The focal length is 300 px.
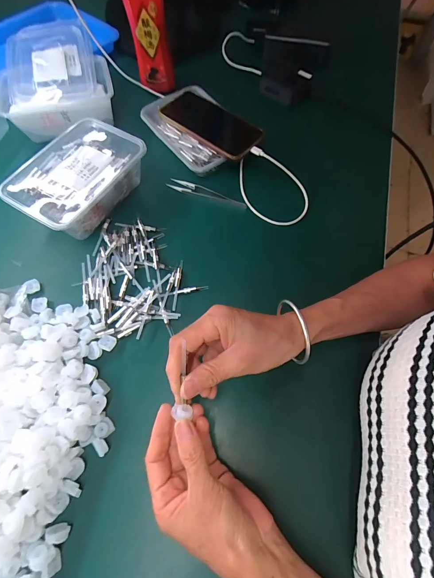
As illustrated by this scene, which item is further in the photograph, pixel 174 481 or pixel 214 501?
pixel 174 481

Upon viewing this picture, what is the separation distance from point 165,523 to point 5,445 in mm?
164

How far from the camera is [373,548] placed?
21.9 centimetres

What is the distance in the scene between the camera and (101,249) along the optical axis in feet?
1.34

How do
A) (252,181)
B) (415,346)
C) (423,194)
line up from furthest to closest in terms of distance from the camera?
(423,194) > (252,181) > (415,346)

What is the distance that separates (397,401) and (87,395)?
291 millimetres

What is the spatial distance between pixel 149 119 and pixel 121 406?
43.0cm

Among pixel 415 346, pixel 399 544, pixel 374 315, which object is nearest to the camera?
pixel 399 544

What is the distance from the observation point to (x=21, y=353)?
1.123 ft

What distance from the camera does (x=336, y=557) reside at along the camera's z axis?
0.29m

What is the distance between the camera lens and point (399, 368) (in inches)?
9.44

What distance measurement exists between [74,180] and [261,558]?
433 millimetres

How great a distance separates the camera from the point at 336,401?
0.35 meters

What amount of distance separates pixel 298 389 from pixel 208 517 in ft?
0.55

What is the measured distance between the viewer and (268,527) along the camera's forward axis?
0.833 ft

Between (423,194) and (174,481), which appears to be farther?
(423,194)

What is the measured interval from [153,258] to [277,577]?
1.082ft

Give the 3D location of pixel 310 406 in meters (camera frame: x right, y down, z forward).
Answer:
(0.108, 0.132, 0.352)

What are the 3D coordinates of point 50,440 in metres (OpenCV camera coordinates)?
(-0.157, 0.141, 0.305)

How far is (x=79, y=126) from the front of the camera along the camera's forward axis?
433 mm

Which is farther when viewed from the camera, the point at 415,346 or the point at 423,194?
the point at 423,194

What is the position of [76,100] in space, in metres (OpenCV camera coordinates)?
(-0.218, -0.297, 0.459)

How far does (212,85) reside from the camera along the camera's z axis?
0.59 metres
